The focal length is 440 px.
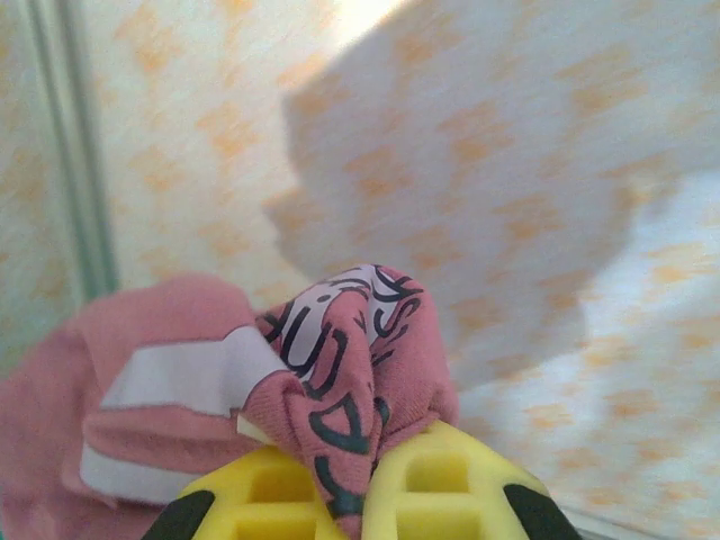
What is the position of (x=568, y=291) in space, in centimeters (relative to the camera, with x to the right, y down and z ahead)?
(21.3, 2.1, 43.8)

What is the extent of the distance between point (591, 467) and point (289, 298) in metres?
0.460

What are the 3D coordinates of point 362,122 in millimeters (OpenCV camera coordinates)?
(7, -129, 381)

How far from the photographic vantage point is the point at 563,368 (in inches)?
19.55

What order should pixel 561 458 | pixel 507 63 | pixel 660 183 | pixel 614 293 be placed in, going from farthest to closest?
1. pixel 561 458
2. pixel 614 293
3. pixel 660 183
4. pixel 507 63

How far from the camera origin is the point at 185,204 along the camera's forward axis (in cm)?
46.7

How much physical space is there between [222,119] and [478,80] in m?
0.227

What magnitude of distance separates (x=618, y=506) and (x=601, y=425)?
18.4 cm

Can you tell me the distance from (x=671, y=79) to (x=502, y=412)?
1.308 feet

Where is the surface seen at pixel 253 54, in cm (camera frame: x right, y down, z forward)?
(-8.4, -18.1, 36.7)

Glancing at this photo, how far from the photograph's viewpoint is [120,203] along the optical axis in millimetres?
481

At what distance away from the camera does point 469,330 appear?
49.0 cm

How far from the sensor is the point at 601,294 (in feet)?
1.419

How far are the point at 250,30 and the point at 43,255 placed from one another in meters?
0.308

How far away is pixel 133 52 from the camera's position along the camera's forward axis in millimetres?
385

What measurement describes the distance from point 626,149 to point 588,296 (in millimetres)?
150

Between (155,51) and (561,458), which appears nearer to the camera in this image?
(155,51)

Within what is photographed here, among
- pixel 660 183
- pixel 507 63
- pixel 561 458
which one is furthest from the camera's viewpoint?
pixel 561 458

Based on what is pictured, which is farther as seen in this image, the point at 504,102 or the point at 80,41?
the point at 80,41

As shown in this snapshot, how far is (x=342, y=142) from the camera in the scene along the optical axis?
0.395m

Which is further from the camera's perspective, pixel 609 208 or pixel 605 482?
pixel 605 482

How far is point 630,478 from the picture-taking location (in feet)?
1.918

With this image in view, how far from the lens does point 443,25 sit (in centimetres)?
32.9
